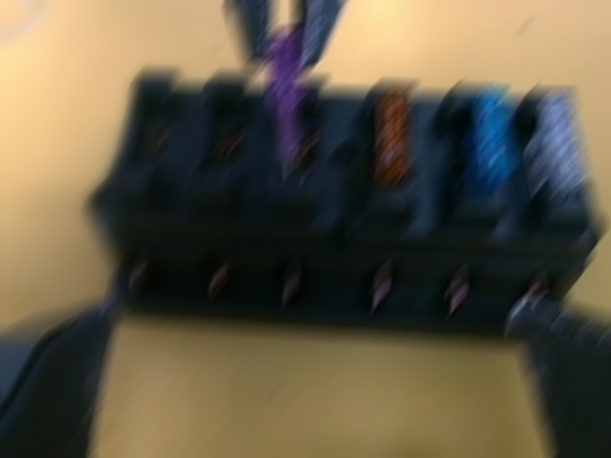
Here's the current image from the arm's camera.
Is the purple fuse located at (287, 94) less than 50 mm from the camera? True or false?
false

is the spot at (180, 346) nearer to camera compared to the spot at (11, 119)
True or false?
true

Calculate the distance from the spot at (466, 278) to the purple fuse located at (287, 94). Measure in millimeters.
The distance is about 51 mm.

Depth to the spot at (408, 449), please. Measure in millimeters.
That's 114 mm.

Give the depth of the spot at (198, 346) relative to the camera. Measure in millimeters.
Estimated at 125 mm.

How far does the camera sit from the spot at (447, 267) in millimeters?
Somewhere near 116 mm.

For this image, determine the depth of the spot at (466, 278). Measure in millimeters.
Estimated at 120 mm.

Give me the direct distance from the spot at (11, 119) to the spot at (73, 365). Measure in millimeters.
Close to 99 mm.

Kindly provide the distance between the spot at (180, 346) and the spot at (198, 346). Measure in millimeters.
Close to 4 mm.

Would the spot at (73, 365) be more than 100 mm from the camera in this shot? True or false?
false

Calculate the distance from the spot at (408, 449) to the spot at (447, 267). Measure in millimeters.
36 mm

